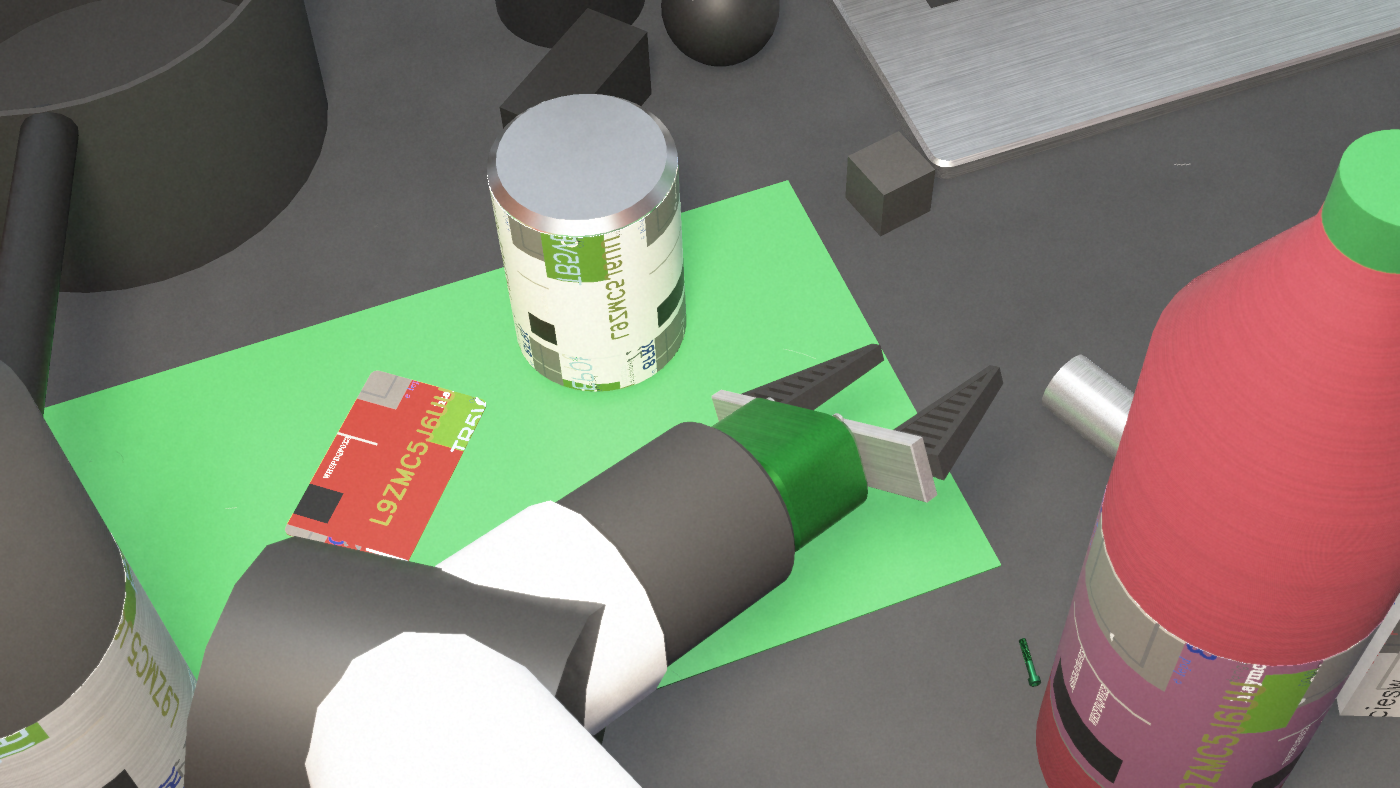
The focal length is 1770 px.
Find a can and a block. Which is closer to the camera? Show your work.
Can: pixel (591, 240), depth: about 66.8 cm
Block: pixel (889, 183), depth: about 78.1 cm
Depths: 66.8 < 78.1
Closer: can
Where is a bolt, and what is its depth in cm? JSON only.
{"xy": [1030, 667], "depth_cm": 67.1}
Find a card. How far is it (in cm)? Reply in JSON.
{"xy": [387, 466], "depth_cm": 73.4}
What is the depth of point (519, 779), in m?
0.369
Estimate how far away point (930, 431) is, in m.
0.584
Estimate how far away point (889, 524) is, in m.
0.712
